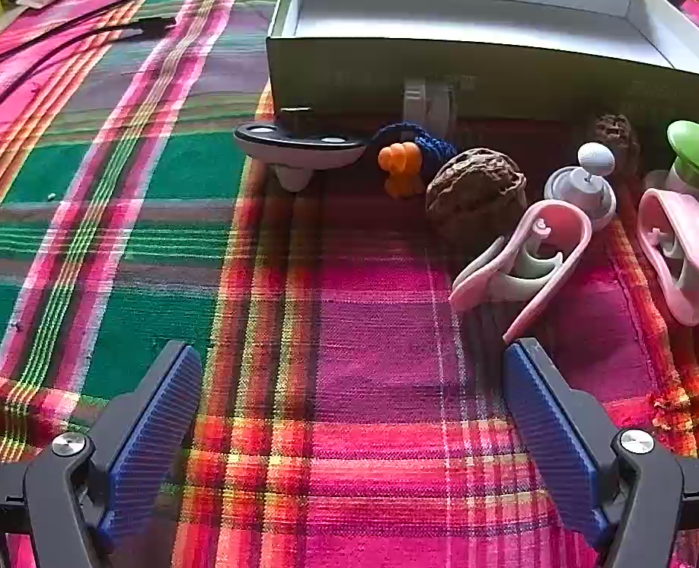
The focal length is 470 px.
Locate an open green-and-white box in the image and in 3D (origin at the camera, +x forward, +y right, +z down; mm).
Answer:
[505,72], at (164, 62, -82)

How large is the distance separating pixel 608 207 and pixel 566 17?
7.69 inches

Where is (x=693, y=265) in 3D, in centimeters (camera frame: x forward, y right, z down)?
(11.1, 10.0, -0.2)

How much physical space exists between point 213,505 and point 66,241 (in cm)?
10.8

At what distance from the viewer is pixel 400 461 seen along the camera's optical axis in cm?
10.8

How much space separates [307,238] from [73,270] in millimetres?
82

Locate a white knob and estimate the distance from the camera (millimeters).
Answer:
[582, 183], 137 millimeters

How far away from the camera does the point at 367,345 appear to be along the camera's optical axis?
0.127 meters

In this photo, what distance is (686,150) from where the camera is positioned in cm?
13.2

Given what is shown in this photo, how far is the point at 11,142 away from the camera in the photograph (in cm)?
18.4

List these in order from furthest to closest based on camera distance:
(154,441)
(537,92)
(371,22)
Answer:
1. (371,22)
2. (537,92)
3. (154,441)

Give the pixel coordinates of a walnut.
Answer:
[475,194]

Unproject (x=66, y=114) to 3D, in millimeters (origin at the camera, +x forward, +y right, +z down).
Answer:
(194, -144, -81)

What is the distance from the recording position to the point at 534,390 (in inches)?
3.77

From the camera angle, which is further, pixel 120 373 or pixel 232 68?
pixel 232 68

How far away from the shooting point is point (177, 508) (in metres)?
0.101

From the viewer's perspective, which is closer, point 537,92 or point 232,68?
point 537,92

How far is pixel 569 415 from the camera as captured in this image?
0.270 feet

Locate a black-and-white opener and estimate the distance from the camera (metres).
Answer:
(300, 152), 0.140 metres

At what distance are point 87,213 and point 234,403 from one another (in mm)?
97

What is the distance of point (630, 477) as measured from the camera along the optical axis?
66mm

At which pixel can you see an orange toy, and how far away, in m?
(400, 167), 0.144 m
